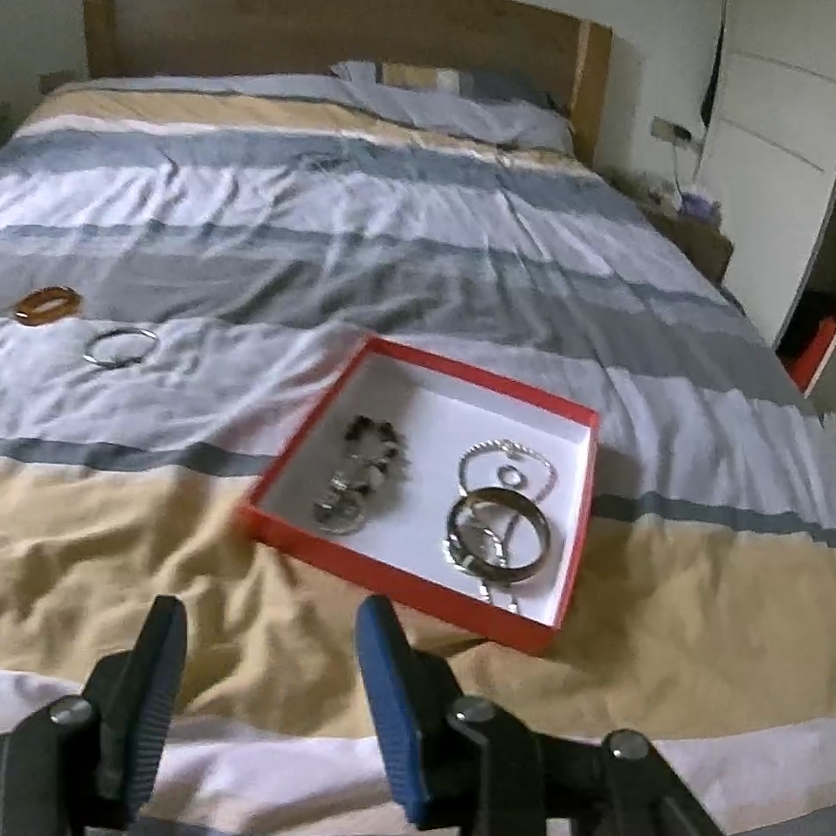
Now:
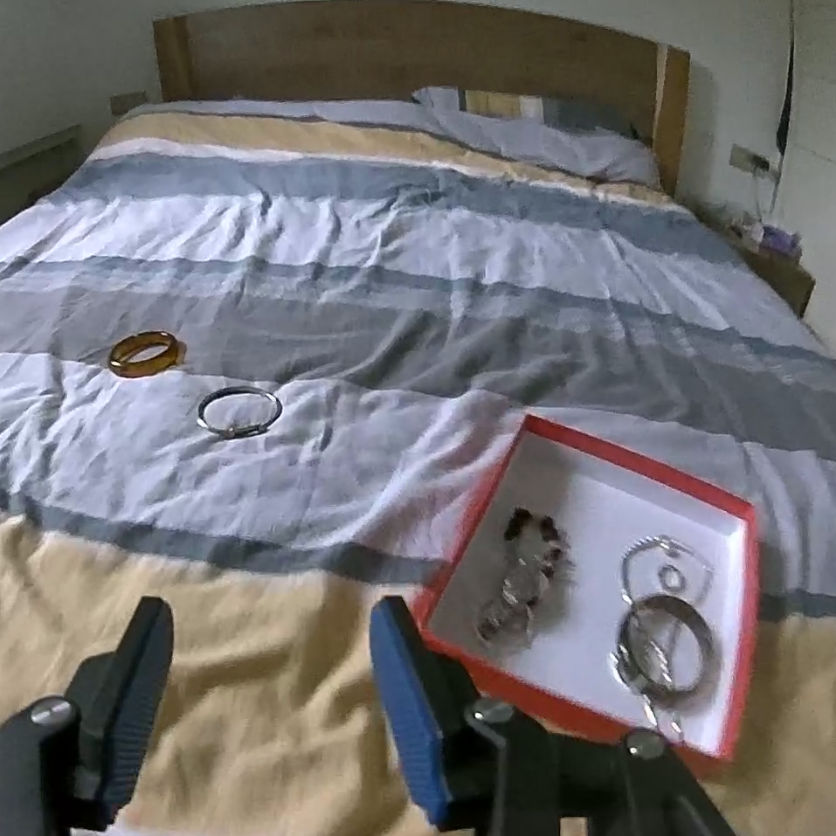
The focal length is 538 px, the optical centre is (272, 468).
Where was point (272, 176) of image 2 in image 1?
[183, 147]
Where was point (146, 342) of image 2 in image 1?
[48, 296]
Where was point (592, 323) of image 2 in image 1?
[464, 267]
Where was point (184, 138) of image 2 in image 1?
[105, 114]
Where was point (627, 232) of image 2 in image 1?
[525, 193]
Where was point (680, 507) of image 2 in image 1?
[524, 417]
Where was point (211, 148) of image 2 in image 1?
[130, 122]
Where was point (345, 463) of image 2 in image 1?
[207, 384]
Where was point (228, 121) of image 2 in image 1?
[148, 97]
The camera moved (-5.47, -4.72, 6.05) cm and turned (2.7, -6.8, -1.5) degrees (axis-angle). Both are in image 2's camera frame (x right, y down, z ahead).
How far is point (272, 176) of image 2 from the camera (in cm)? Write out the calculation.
Same point in image 1: (183, 147)
Lens distortion: too large to triangulate
Depth by eye: about 105.3 cm
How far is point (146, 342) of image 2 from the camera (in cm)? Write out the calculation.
Same point in image 1: (48, 296)
Lens distortion: too large to triangulate
Depth by eye: about 54.9 cm
